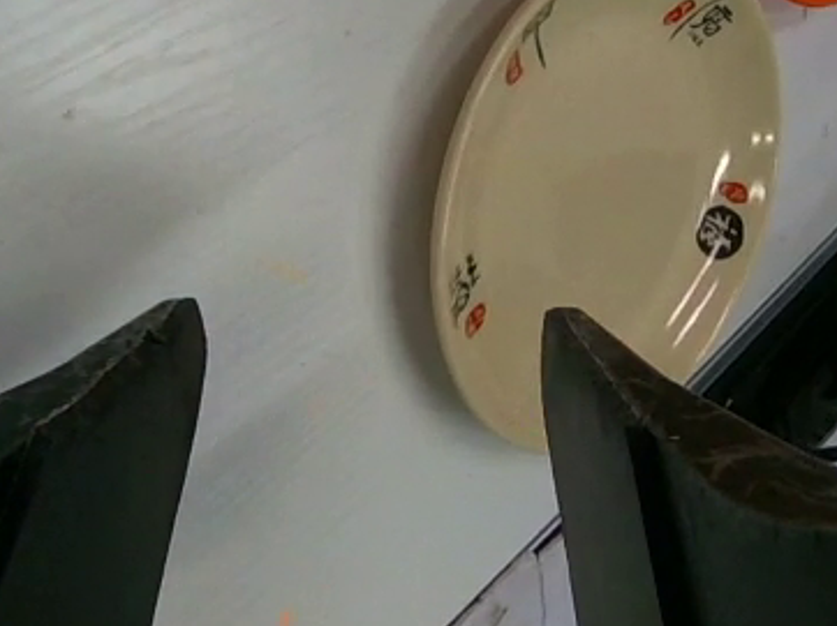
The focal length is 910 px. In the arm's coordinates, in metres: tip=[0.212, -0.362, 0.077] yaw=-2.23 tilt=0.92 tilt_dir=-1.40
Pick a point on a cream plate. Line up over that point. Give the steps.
Cream plate: pixel (606, 185)
Going straight down, the gripper lands at: (187, 247)
Gap right in the picture ≈ 0.136 m
Gap up in the picture ≈ -0.006 m (measured in the arm's xy plane; from this camera angle, the point appears above the landing spot)
Picture right, in the arm's axes = (cos(yaw), sin(yaw)) = (cos(-2.23), sin(-2.23)) = (-0.612, -0.790)
Picture up, in the arm's axes = (-sin(yaw), cos(yaw)) = (0.790, -0.612)
Move = gap right × picture right + gap up × picture up = 0.136 × (-0.612, -0.790) + (-0.006) × (0.790, -0.612) = (-0.088, -0.104) m
Goal = tip + move = (0.212, -0.362) + (-0.088, -0.104) = (0.124, -0.466) m
Distance to move = √((-0.088)² + (-0.104)²) = 0.136 m
Lined up to begin with (within 0.02 m)? 0.136 ≥ 0.02, so no
